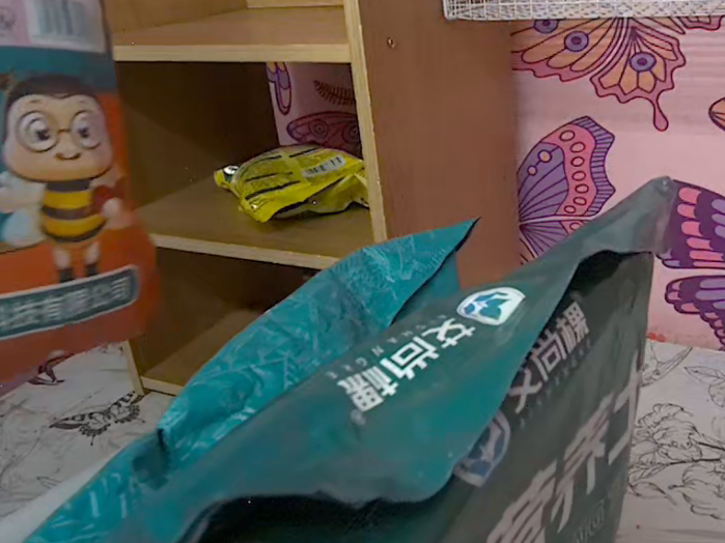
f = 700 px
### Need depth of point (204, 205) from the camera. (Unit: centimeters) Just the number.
71.3

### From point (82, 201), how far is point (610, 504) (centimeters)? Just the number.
22.4

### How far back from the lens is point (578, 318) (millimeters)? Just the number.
182

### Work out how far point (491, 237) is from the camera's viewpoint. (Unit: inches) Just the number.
26.9

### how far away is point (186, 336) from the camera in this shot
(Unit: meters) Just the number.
0.794

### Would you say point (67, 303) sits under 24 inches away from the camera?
Yes

